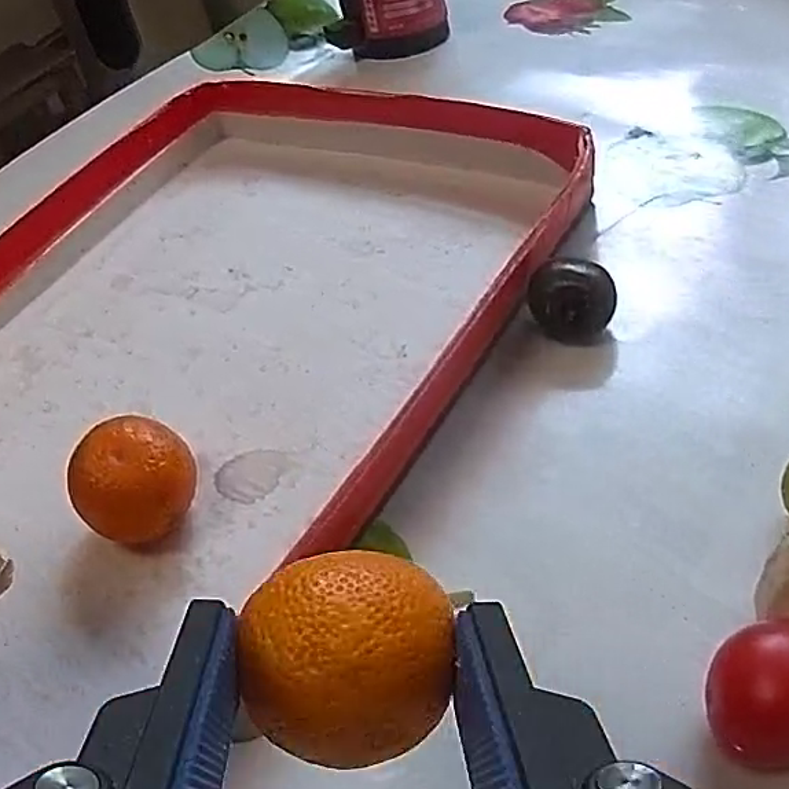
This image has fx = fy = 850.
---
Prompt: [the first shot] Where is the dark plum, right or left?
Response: right

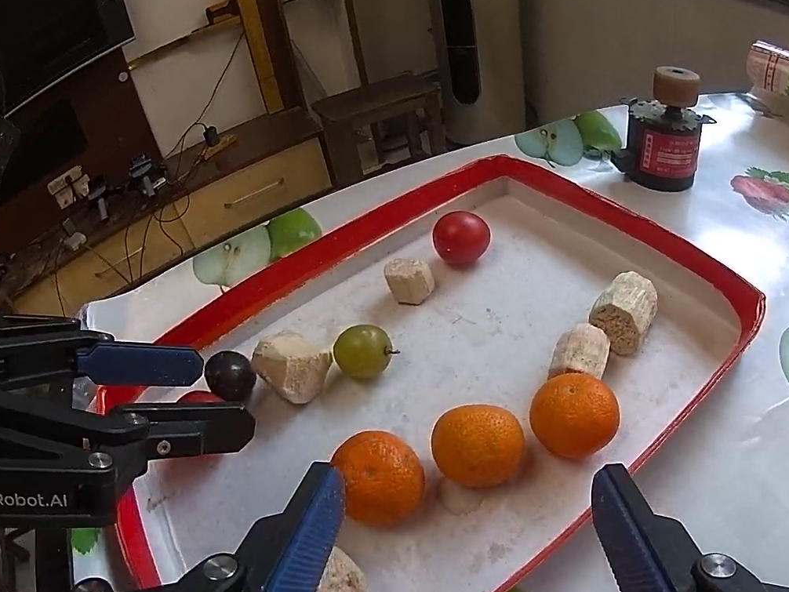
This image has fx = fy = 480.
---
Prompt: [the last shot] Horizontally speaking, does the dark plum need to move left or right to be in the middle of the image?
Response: right

